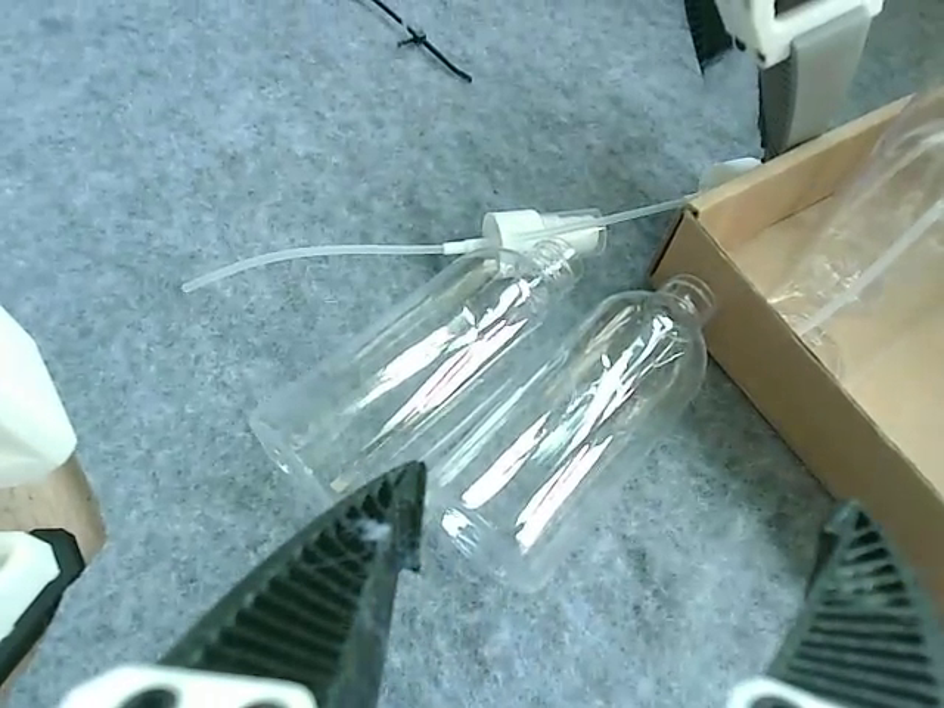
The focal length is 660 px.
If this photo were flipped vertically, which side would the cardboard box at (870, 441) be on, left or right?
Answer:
Right.
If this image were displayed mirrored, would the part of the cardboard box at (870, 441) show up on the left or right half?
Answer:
Left.
